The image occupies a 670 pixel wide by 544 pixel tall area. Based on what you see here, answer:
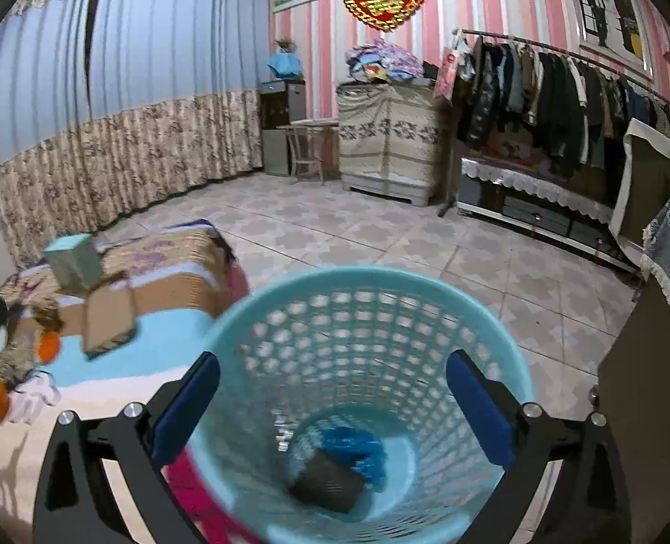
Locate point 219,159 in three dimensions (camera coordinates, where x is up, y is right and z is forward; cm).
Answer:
(114.7, -118.3, 250.1)

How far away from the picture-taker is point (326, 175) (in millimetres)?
2550

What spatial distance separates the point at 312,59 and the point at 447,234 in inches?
87.73

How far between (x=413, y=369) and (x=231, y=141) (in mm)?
2904

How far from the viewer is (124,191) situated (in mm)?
1834

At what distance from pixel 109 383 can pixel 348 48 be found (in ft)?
9.27

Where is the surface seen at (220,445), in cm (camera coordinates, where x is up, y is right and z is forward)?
(-11.7, -7.6, 14.8)

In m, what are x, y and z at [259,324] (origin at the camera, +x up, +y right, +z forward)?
(-0.046, -0.067, 0.238)

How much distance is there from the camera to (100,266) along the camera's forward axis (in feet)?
1.01

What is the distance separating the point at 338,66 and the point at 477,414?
2849mm

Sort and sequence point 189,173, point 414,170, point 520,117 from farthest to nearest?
1. point 189,173
2. point 414,170
3. point 520,117

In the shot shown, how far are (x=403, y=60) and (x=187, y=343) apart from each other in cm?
208.9

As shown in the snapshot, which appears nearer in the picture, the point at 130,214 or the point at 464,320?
the point at 464,320

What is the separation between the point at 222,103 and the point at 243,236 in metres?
1.76

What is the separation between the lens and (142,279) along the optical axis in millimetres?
299

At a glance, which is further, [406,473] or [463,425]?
[406,473]

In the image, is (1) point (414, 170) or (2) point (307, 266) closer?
(2) point (307, 266)

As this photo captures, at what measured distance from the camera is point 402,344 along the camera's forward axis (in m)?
0.30

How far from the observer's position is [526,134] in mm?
1468

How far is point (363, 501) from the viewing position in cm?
25.5

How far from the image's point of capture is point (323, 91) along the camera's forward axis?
7.663 feet

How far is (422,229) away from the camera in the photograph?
62.21 inches

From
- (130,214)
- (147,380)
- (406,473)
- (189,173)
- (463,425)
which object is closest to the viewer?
(147,380)
